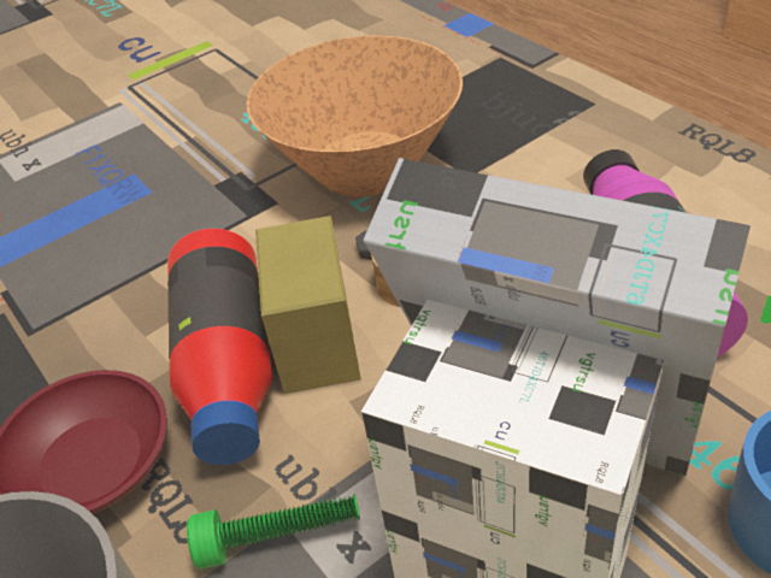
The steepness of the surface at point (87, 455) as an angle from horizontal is 0°.
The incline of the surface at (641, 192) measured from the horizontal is 3°.
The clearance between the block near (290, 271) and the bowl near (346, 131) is 5.4 cm.
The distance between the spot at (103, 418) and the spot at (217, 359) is 7.9 cm.
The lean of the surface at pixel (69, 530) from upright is 0°.
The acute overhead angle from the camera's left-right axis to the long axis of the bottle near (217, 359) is 79°.
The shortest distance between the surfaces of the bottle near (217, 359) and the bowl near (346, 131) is 6.0 cm.
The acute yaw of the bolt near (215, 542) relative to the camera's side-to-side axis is 10°.
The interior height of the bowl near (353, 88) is 5.4 cm.
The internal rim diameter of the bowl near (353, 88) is 13.0 cm.
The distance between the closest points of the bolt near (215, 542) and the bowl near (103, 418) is 3.1 cm.
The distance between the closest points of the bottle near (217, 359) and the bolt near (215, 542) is 2.6 cm.
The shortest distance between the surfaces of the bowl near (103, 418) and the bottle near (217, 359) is 0.5 cm.
